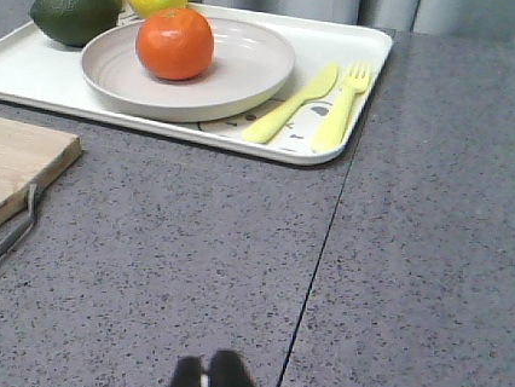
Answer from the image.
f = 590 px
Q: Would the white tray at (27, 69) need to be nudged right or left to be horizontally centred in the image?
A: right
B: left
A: A: right
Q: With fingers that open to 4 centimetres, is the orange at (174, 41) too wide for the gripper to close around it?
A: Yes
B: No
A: A: Yes
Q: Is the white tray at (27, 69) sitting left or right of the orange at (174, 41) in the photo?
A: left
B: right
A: A: left
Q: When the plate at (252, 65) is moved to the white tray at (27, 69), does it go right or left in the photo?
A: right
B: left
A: B: left
